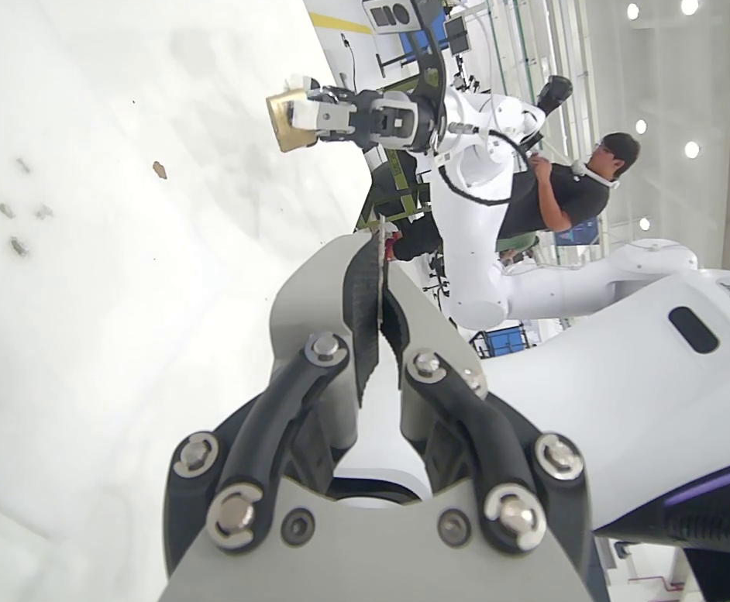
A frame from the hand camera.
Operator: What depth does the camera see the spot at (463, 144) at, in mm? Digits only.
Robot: 394
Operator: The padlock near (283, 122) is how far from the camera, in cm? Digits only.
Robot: 29.4
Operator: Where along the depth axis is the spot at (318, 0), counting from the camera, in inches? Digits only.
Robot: 110.9
